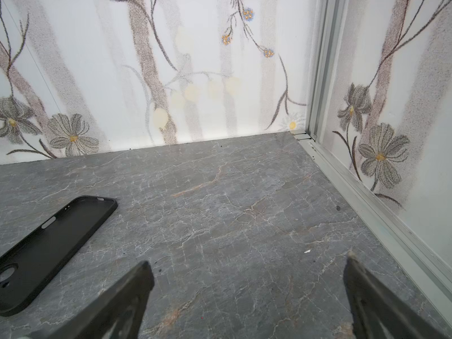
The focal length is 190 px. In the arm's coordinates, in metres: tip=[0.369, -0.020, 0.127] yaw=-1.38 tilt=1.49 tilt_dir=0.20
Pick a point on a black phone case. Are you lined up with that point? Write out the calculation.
Black phone case: pixel (40, 254)
Going straight down, the gripper lands: below the image
Gap right in the image ≈ -0.260 m
Gap up in the image ≈ 0.096 m
Image right, in the arm's axes = (cos(yaw), sin(yaw)) = (cos(-1.38), sin(-1.38)) = (0.190, -0.982)
Image up, in the arm's axes = (-sin(yaw), cos(yaw)) = (0.982, 0.190)
Move = gap right · image right + gap up · image up = -0.260 · (0.190, -0.982) + 0.096 · (0.982, 0.190) = (0.045, 0.274) m
Target = tip + move = (0.369, -0.020) + (0.045, 0.274) = (0.414, 0.254) m
Length of the move = √(0.045² + 0.274²) = 0.278 m
Lined up (within 0.02 m)? 0.278 ≥ 0.02, so no
